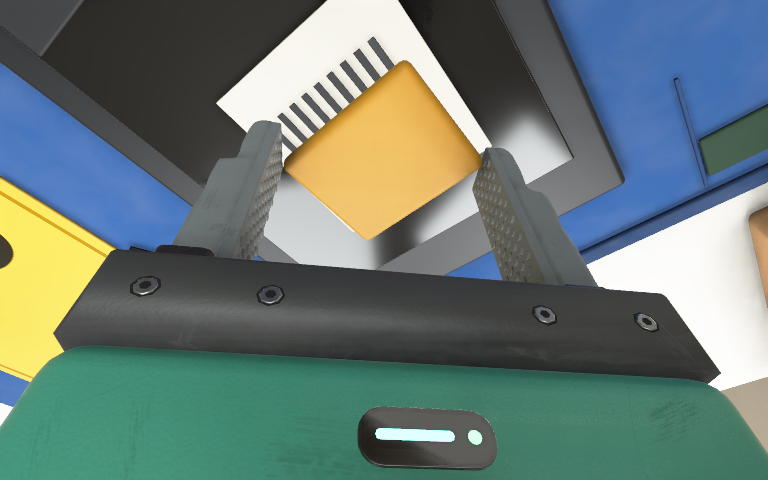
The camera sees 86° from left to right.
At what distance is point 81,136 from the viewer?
11.86 inches

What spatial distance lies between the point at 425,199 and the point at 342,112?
0.154 ft

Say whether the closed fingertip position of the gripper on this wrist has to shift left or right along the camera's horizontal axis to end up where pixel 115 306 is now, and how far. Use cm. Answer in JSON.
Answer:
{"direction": "left", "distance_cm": 4.2}

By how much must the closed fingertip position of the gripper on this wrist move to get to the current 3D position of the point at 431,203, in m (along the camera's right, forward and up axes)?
(0.038, 0.170, -0.003)

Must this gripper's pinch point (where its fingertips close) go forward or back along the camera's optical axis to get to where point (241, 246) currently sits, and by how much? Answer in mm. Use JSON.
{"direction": "back", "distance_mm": 58}

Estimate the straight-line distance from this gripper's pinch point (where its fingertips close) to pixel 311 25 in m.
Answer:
0.131

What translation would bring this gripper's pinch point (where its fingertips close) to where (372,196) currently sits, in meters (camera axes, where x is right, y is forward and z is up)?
(-0.004, 0.002, -0.015)

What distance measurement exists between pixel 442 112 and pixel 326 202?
5.7cm

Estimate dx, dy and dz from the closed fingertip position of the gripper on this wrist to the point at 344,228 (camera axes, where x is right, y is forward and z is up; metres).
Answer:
(-0.033, 0.184, -0.022)

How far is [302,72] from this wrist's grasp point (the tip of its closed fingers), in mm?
132

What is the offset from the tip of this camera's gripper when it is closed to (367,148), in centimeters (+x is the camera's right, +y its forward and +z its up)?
(-0.6, -1.2, 0.1)

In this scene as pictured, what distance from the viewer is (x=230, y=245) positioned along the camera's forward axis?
0.325 feet

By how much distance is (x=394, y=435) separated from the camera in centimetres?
5.5

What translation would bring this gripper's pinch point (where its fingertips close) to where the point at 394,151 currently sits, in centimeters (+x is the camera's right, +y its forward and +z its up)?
(0.4, -1.1, 0.0)

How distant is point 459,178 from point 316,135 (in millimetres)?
56

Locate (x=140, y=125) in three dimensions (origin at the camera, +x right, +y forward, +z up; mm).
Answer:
(-167, 283, 78)

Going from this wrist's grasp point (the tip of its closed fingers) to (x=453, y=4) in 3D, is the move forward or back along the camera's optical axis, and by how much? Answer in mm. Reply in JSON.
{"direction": "forward", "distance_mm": 78}

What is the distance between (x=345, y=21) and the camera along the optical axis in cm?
24.2

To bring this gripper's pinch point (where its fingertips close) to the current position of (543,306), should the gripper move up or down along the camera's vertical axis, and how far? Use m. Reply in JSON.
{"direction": "down", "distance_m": 0.045}

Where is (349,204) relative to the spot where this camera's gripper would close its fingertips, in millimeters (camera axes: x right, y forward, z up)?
(-13, 4, -18)
